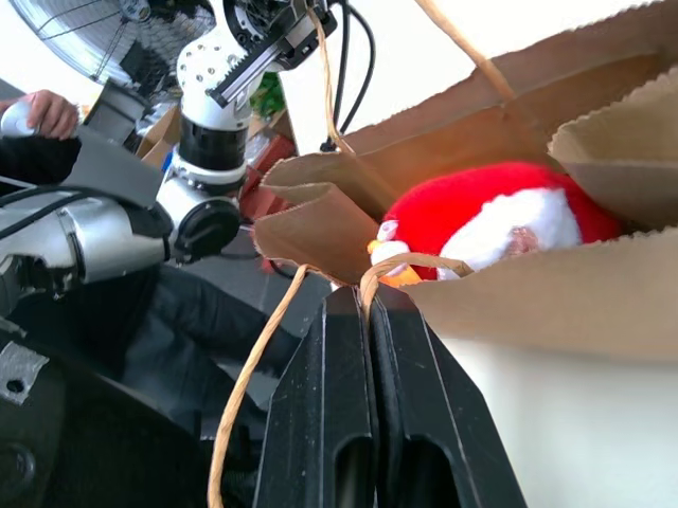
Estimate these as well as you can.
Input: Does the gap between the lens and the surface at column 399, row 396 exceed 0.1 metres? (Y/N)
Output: N
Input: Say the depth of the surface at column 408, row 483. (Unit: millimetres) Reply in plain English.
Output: The surface at column 408, row 483 is at a depth of 59 millimetres.
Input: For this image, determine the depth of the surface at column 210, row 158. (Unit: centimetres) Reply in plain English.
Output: Relative to the camera, the surface at column 210, row 158 sits at a depth of 32.8 centimetres.
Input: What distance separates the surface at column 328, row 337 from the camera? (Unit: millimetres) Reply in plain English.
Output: The surface at column 328, row 337 sits 70 millimetres from the camera.
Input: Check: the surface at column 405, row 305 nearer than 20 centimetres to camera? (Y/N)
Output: Y
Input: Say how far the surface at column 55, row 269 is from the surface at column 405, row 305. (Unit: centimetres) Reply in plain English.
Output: The vector from the surface at column 55, row 269 to the surface at column 405, row 305 has a length of 30.9 centimetres.
